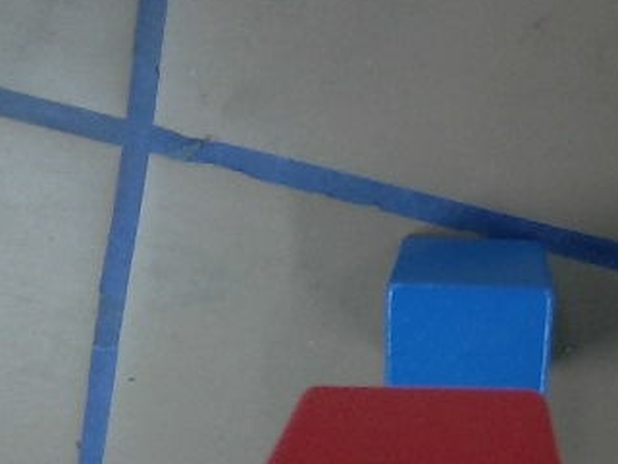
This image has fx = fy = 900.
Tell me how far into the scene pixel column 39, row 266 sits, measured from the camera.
34.0 cm, roughly.
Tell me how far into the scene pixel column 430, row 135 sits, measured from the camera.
30.1 cm, roughly.
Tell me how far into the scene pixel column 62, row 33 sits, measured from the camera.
31.4 cm, roughly.
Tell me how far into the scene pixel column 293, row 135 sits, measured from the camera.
30.9 cm, roughly.
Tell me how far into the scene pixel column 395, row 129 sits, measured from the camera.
30.2 cm, roughly.
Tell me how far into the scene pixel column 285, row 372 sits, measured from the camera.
33.4 cm, roughly.
